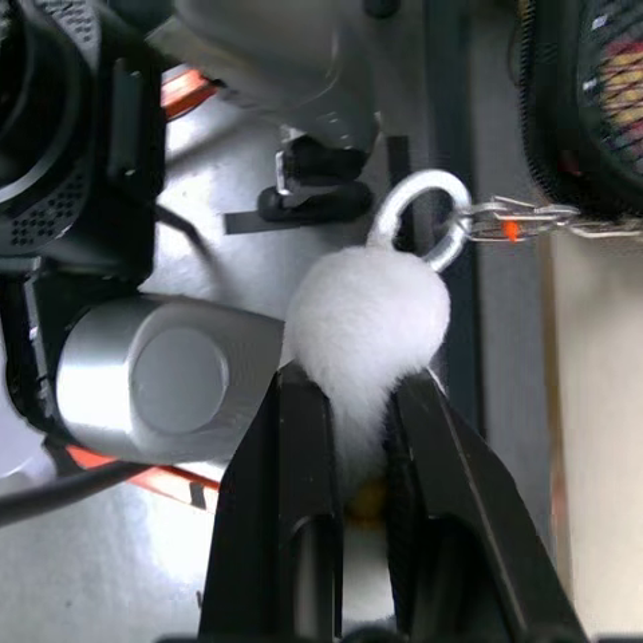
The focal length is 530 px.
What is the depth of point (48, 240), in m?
0.248
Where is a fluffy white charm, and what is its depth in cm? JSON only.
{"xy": [369, 330], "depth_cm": 8.1}
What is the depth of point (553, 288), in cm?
15.4
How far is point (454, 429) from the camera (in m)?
0.073
